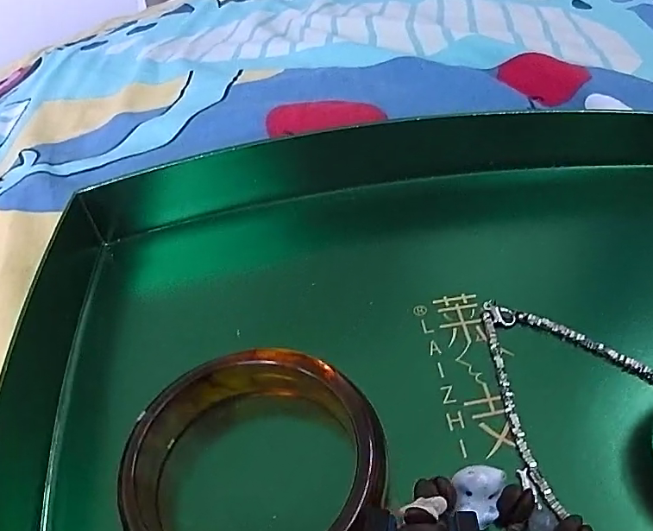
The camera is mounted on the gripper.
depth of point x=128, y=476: 13 cm.
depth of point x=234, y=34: 48 cm.
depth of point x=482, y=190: 23 cm.
